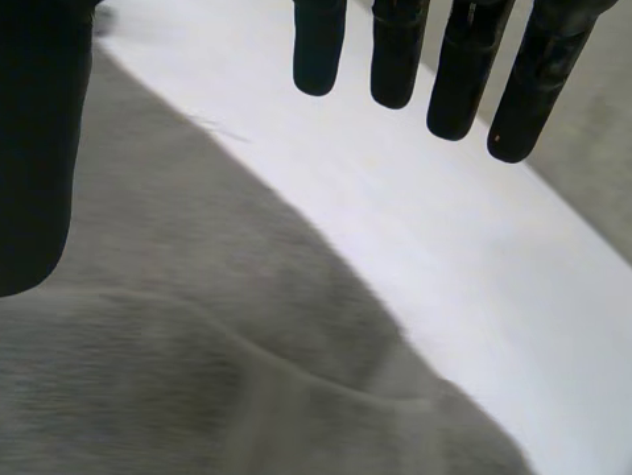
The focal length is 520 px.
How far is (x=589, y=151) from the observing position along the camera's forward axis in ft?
2.203

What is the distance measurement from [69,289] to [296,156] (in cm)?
22.9

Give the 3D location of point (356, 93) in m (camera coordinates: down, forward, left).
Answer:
(-0.162, 0.588, -0.046)

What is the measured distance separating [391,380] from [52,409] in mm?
182

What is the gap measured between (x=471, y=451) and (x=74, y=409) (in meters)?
0.215

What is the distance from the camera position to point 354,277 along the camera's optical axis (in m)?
0.356

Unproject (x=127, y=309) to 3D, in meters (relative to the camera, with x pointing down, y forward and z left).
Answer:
(0.035, 0.253, 0.093)

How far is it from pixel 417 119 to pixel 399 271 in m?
0.297

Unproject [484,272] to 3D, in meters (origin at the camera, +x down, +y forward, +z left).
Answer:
(0.030, 0.447, -0.144)

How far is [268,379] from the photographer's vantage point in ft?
0.872

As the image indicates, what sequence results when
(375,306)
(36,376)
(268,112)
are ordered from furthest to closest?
1. (268,112)
2. (375,306)
3. (36,376)

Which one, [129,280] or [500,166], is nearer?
[129,280]

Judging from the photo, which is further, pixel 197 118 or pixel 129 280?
pixel 197 118

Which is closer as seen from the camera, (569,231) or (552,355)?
(552,355)

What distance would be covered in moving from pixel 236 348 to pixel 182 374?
34mm

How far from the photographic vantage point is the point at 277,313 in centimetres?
30.0

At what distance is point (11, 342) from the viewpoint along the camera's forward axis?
216 millimetres

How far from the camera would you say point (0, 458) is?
7.39 inches

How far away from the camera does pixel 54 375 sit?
8.50 inches

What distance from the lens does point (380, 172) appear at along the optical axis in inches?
18.88

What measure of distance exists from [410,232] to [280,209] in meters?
0.123

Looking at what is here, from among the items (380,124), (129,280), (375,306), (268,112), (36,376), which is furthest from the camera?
(380,124)

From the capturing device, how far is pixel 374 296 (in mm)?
352
